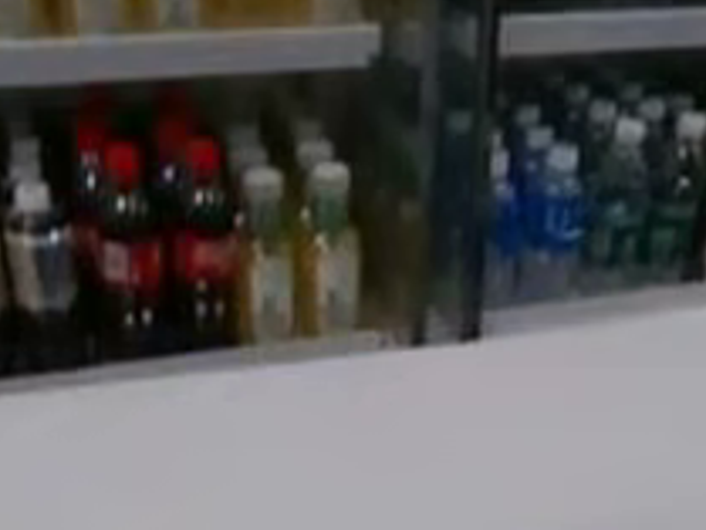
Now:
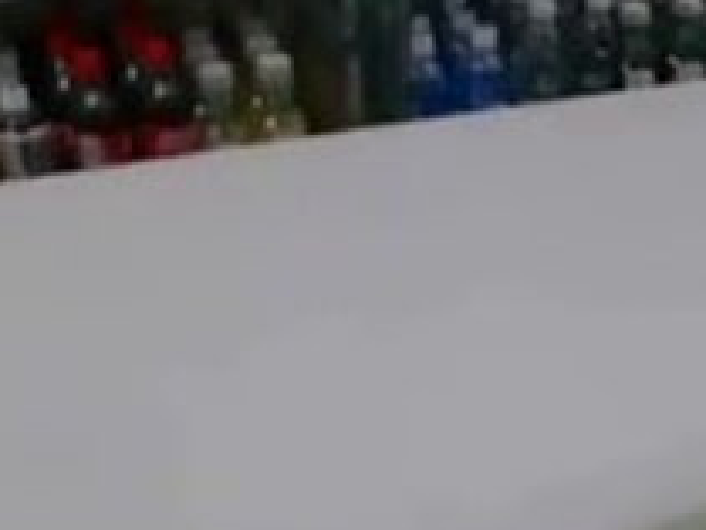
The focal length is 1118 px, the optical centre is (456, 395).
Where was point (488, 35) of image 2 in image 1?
[566, 156]
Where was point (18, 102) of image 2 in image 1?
[37, 202]
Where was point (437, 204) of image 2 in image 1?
[648, 467]
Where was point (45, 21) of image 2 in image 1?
[74, 108]
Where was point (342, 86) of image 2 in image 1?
[405, 208]
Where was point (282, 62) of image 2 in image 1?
[339, 173]
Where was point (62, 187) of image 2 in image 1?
[105, 403]
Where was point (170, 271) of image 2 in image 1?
out of view
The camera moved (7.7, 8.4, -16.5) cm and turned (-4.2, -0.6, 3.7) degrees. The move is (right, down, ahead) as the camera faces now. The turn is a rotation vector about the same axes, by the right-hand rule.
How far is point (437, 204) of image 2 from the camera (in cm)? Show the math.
In image 1: (648, 467)
Lens distortion: small
Corrected for the turn = (648, 467) rotated by (4.2, 0.6, -3.7) degrees = (661, 372)
Disparity in x = 661 - 437 = 224 px
Pixels from centre = 661 - 456 = 205 px
Depth = (focal length × move right - pixels from centre × move ahead) / disparity = (1118 × 7.7 - 205 × (-16.5)) / 224 = (8608.6 - (-3382.5)) / 224 = 11991.1 / 224 = 53.5 cm
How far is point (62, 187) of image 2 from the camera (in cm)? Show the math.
In image 1: (105, 403)
Lens distortion: small
Corrected for the turn = (105, 403) rotated by (4.2, 0.6, -3.7) degrees = (116, 343)
Disparity in y = 343 - 187 = 156 px
Pixels from centre = 343 - 395 = -52 px
Depth = (focal length × move down - pixels from centre × move ahead) / disparity = (1118 × 8.4 - (-52) × (-16.5)) / 156 = (9391.2 - 858) / 156 = 8533.2 / 156 = 54.7 cm
